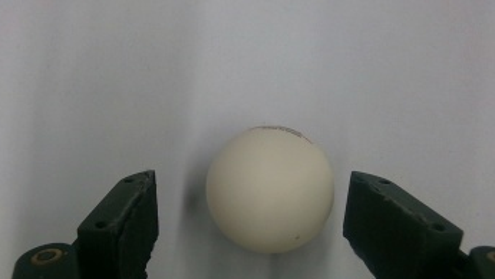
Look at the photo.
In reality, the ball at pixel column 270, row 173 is 3.6 cm wide.
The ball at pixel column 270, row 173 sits 8.2 cm from the camera.
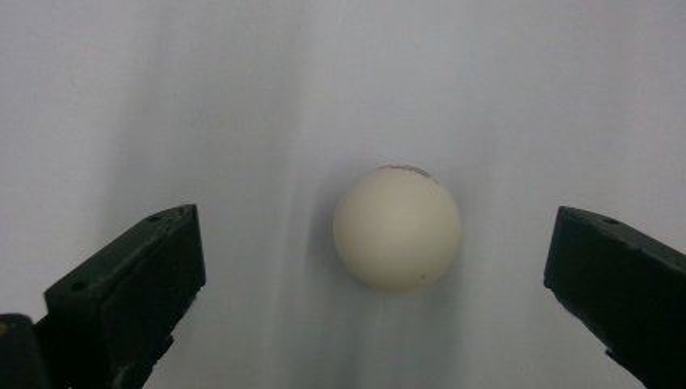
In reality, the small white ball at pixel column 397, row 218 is 3.7 cm wide.
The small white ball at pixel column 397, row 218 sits 9.5 cm from the camera.
